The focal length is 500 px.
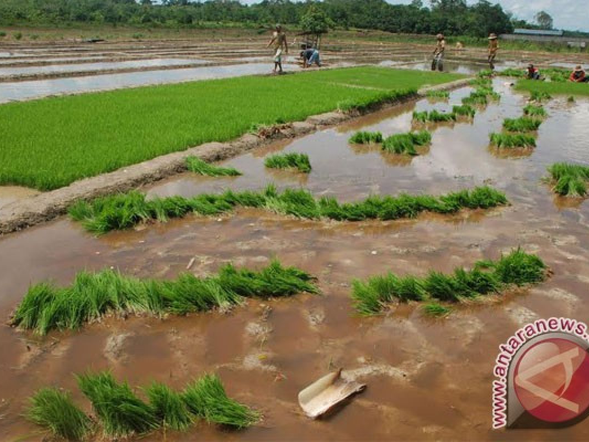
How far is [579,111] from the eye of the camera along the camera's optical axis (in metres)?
12.6

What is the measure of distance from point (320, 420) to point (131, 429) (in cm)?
91

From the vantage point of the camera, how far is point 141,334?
320 centimetres

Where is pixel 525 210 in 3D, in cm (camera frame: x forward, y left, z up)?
(555, -255, 11)

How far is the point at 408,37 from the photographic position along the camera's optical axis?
51.3 meters

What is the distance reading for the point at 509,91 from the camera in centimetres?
1640

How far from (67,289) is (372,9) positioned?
69828mm

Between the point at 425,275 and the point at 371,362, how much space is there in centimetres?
123

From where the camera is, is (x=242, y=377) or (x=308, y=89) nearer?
(x=242, y=377)

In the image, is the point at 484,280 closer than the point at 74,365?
No

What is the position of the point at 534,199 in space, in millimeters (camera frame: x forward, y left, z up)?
(5976, -2849, 259)

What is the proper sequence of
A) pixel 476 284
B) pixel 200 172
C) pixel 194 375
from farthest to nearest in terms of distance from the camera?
pixel 200 172
pixel 476 284
pixel 194 375

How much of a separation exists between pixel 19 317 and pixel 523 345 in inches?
117

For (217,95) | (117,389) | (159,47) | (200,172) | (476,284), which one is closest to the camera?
(117,389)

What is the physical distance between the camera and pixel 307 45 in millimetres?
22132

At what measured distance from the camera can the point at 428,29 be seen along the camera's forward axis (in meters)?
57.3

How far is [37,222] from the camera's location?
15.9ft

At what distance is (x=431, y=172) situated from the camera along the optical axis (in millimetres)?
7130

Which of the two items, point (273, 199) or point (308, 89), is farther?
point (308, 89)

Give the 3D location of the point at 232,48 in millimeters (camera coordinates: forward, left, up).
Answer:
(30181, 3742, 10396)

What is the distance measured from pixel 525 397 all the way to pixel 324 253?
2425mm

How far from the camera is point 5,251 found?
4.31 m

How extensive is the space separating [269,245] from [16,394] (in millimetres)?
2385
